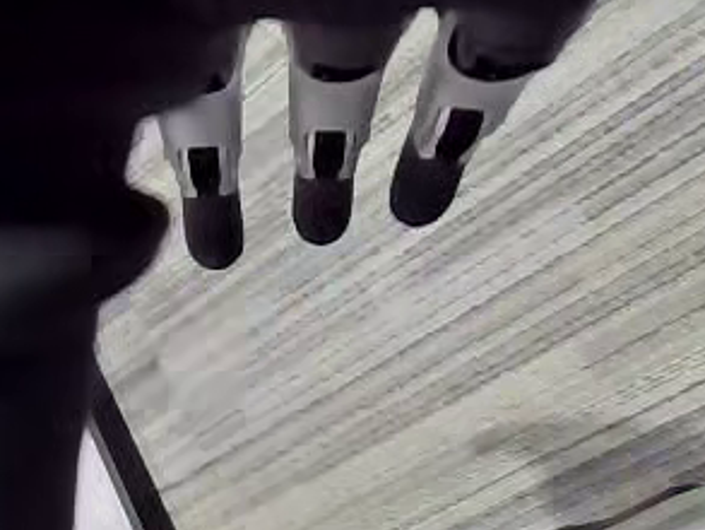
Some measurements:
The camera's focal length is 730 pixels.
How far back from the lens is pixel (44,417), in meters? It's roughly 0.059 meters from the lens.
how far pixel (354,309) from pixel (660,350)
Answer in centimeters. Around 23.1 centimeters.
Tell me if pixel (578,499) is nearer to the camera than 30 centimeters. no
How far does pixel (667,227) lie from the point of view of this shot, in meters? 0.588 meters from the camera.
